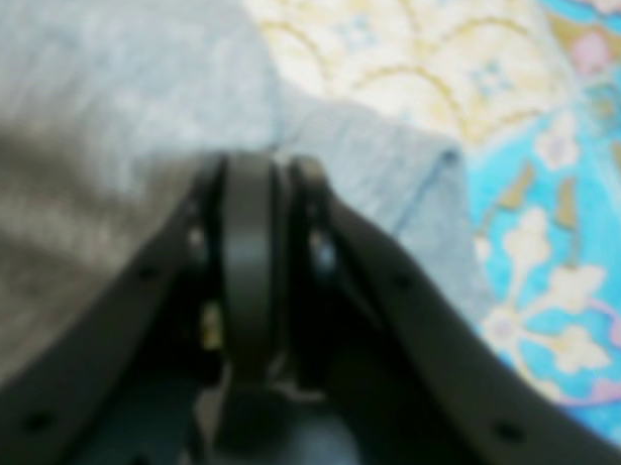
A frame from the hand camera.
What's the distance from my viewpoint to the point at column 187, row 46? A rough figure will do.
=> 0.13 metres
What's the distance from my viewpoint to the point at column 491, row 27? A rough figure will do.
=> 0.16 metres
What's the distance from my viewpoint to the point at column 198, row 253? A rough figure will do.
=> 0.09 metres
